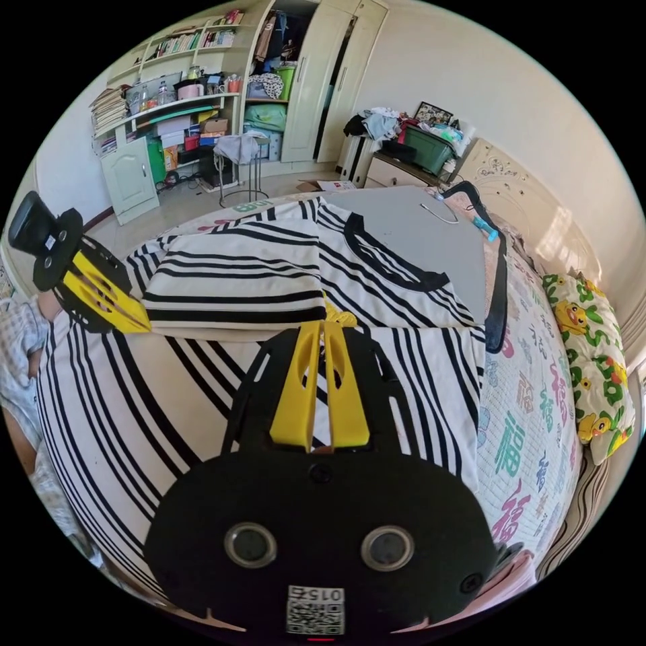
Question: For the spot at column 260, row 410 and the spot at column 373, row 299, which is farther from the camera?
Answer: The spot at column 373, row 299

Question: how far is the spot at column 307, row 175 from the spot at column 373, row 299 in real life
Roughly is fine.
Answer: Roughly 241cm

Question: Now determine: the spot at column 357, row 276 or the spot at column 307, row 175, which is farther from the camera?
Answer: The spot at column 307, row 175

Question: From the camera, how far is the spot at column 235, row 341? Roughly is fine.
Answer: Roughly 19cm

Question: what is distance of the spot at column 416, row 400 to the camera
Roughly is fine.
Answer: Roughly 19cm

Question: Would you say the spot at column 353, row 391 lies more than 12cm from where the camera is? Answer yes or no.
Answer: No

Question: What's the spatial distance between the spot at column 357, row 276 and the spot at column 235, row 341? Roughly is fine.
Answer: Roughly 19cm

